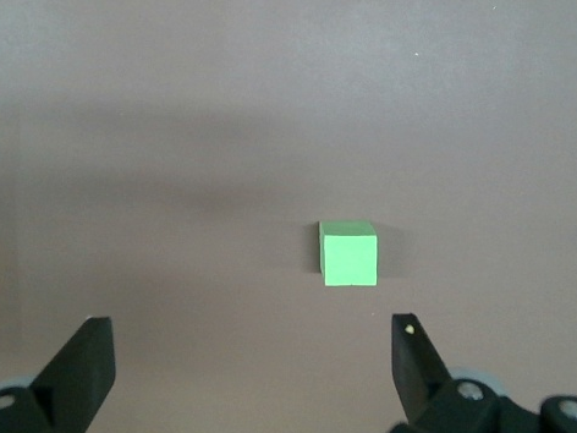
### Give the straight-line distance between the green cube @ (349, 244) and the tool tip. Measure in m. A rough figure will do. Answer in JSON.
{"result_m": 0.38}

